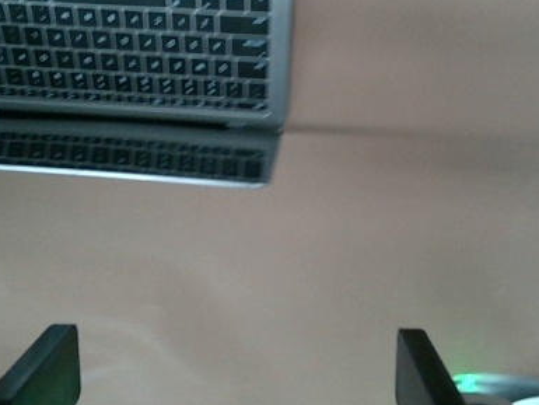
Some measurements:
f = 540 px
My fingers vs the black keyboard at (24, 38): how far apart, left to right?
19.4 centimetres left
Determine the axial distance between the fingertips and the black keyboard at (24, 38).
about 29.4 centimetres
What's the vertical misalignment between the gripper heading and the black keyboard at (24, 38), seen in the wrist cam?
11.2 centimetres up
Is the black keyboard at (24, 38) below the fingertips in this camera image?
no
